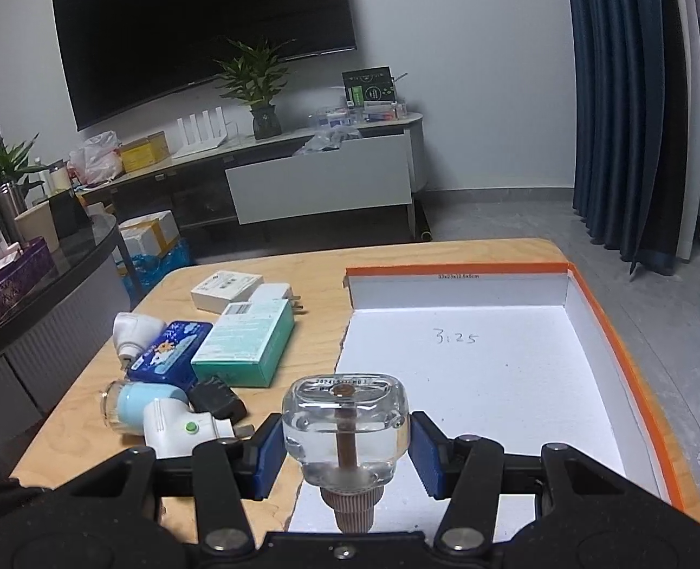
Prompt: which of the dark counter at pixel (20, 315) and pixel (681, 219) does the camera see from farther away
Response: pixel (681, 219)

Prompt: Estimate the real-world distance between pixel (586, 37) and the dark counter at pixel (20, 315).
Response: 1.753 meters

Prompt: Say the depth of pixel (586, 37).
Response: 1.067 meters

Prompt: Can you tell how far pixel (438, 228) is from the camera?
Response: 1.522 meters

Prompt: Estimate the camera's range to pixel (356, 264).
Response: 0.513 meters

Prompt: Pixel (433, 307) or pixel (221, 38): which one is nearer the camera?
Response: pixel (433, 307)

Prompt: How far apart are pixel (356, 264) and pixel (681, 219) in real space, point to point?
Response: 1.197 meters

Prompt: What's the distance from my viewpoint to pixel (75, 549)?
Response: 0.041 meters

